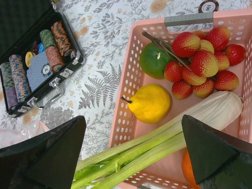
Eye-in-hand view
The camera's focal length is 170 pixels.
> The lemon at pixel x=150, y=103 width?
About 0.07 meters.
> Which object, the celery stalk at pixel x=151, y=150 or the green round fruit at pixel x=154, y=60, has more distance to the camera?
The green round fruit.
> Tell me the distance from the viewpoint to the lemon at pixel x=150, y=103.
About 0.30 meters.
